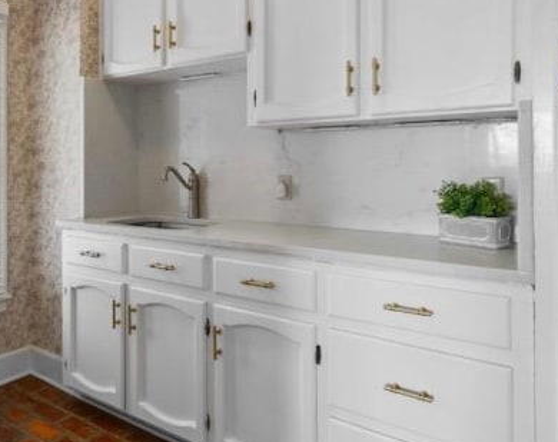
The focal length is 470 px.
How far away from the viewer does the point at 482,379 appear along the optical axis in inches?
54.0

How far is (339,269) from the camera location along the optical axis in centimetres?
159

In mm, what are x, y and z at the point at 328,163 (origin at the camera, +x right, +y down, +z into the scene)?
(229, -274, 2212)

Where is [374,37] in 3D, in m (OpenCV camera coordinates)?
(0.34, -0.66, 1.66)

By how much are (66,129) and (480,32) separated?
215 cm

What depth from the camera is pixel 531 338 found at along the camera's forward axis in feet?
4.21

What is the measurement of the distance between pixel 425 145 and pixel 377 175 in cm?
24

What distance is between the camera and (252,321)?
5.91 feet

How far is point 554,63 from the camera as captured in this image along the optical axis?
1.14 metres

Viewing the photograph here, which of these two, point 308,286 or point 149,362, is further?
point 149,362

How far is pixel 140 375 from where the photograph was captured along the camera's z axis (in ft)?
7.18

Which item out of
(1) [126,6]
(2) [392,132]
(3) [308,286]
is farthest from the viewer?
(1) [126,6]

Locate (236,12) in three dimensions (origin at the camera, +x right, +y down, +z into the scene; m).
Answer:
(-0.19, -0.92, 1.99)

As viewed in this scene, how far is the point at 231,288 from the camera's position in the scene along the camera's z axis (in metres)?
1.86

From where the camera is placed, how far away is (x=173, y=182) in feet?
9.09

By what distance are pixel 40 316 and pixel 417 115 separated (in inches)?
95.7

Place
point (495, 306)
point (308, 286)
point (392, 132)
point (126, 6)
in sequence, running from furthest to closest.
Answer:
point (126, 6) → point (392, 132) → point (308, 286) → point (495, 306)

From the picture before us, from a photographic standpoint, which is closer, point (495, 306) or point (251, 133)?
point (495, 306)

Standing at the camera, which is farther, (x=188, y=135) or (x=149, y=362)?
(x=188, y=135)

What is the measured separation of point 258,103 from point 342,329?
38.3 inches

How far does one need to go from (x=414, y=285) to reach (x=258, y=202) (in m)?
1.16

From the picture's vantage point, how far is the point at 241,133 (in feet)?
8.09

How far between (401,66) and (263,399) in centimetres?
130
